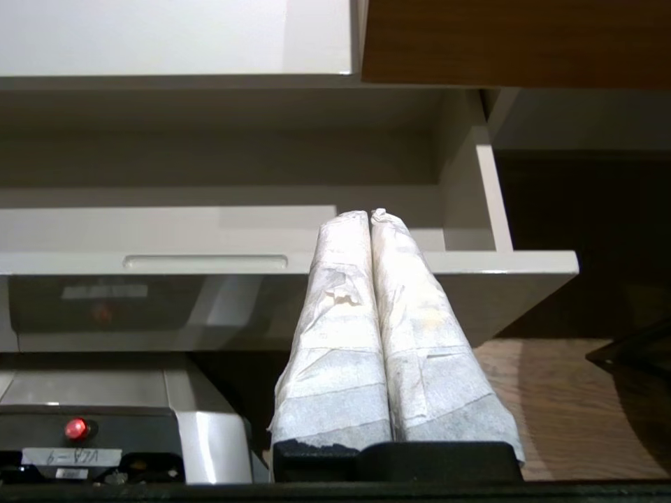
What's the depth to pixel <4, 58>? The distance from the camera to pixel <4, 58> is 40.5 centimetres.
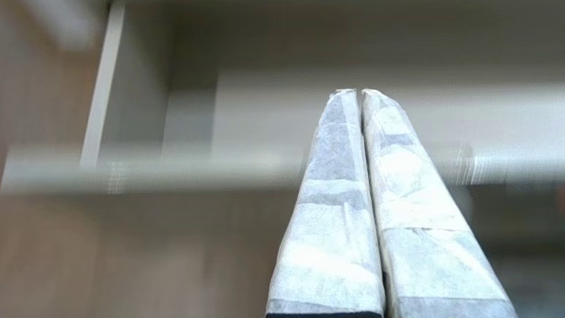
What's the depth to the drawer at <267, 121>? The distance from the camera to the drawer at <267, 121> is 58.5 centimetres.
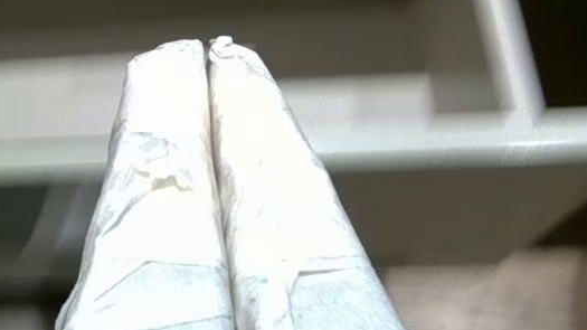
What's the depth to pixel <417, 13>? The distance from the camera to pixel <417, 13> is 59.3 centimetres.
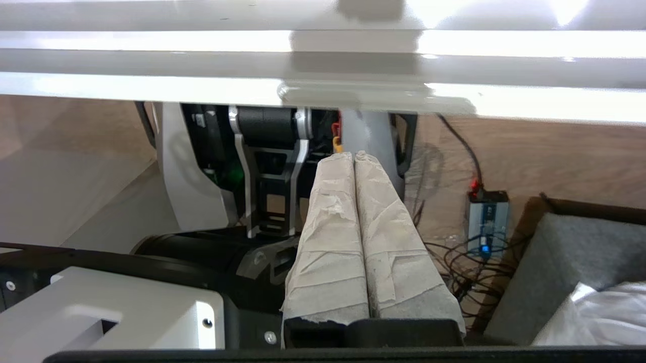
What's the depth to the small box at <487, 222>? The distance from the camera to the small box at <487, 222> is 88.6 centimetres.
